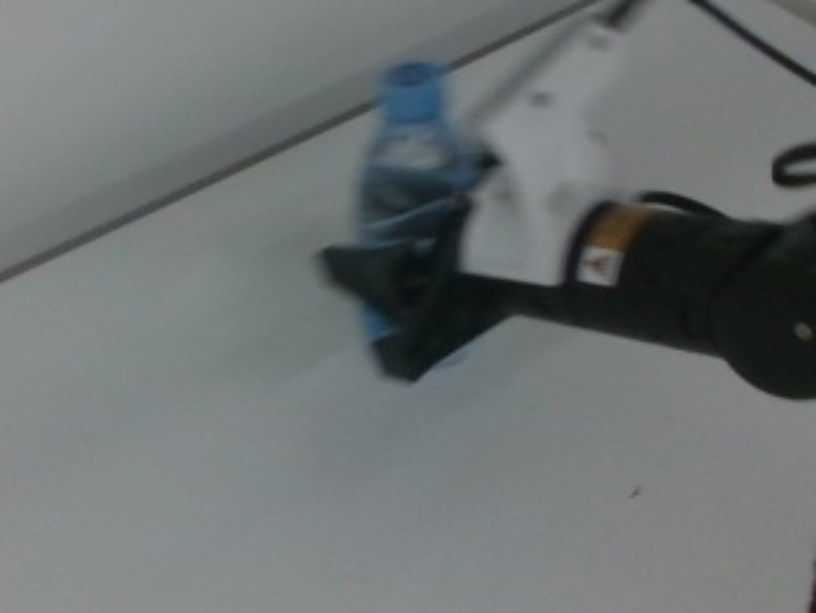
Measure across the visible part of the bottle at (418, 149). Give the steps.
Physical size ≈ 8.3 cm
Opposite edges: (418, 61), (418, 244)
Size in pixels = 244 - 61 = 183 px
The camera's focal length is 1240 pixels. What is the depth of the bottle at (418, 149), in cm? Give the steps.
Depth = focal length * physical size / size in pixels = 1240 * 8.3 / 183 = 56.2 cm
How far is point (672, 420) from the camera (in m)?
0.649
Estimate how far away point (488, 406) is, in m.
0.652
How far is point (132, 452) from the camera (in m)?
0.631
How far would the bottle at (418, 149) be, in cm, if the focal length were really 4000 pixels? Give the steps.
Depth = focal length * physical size / size in pixels = 4000 * 8.3 / 183 = 181.4 cm
